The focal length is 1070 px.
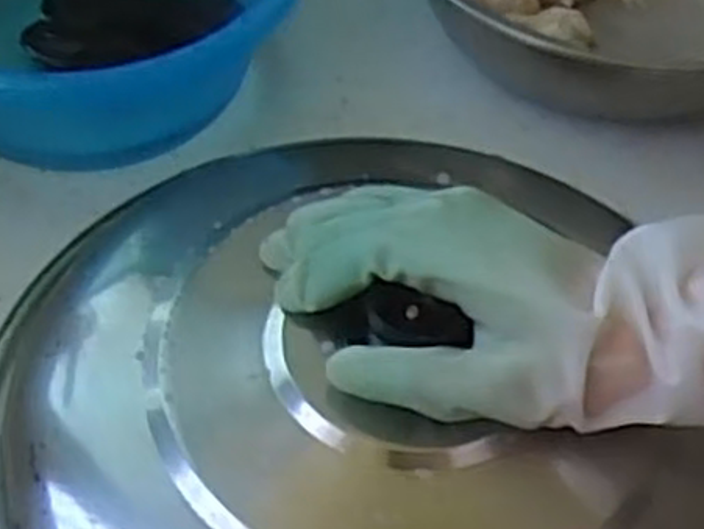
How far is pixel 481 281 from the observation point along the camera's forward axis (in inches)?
15.60

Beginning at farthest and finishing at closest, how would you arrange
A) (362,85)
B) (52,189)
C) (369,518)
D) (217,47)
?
(362,85) → (52,189) → (217,47) → (369,518)

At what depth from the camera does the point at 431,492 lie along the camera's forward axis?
0.395 metres

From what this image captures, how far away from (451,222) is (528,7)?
0.264m

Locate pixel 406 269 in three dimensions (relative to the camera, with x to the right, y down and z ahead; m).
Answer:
(0.020, 0.002, 0.403)

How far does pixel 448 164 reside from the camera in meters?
0.565

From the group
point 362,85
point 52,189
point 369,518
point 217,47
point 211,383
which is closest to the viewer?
point 369,518

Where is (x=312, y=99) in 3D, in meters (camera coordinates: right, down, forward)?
(-0.023, -0.096, 0.621)

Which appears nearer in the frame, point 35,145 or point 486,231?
point 486,231

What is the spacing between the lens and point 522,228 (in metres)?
0.424

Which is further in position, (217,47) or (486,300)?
(217,47)

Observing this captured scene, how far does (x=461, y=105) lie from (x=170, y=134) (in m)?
0.171

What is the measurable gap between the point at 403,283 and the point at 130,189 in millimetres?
216

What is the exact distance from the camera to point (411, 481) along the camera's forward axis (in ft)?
1.301

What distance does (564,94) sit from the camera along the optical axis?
1.966ft

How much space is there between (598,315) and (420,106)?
26.0 cm

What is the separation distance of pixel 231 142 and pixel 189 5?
9.7 centimetres

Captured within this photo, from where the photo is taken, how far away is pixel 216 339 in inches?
17.49

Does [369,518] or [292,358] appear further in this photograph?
[292,358]

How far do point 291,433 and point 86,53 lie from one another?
276mm

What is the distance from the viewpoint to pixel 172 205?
0.540 m

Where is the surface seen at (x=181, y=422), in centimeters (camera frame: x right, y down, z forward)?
(-6.6, 6.1, 41.5)

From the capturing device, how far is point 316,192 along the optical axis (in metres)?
0.501
